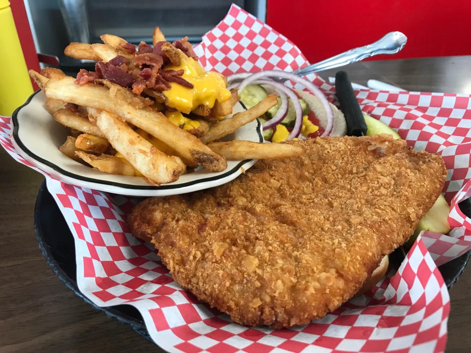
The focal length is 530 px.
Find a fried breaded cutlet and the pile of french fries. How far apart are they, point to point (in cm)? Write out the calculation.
Fried breaded cutlet: at (293, 228), depth ≈ 32.3 cm
Pile of french fries: at (139, 121), depth ≈ 33.1 cm
Offset across the image ≈ 11.6 cm
Depth offset = 33.1 − 32.3 = 0.8 cm
Straight-line distance = √(offset across the image² + depth offset²) = √(11.6² + 0.8²) = 11.6 cm
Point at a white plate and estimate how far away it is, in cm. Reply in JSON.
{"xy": [70, 171], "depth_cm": 32.1}
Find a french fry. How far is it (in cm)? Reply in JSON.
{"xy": [137, 117], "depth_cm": 33.1}
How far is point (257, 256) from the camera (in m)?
0.30
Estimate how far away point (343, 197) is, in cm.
34.7
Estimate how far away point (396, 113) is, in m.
0.49
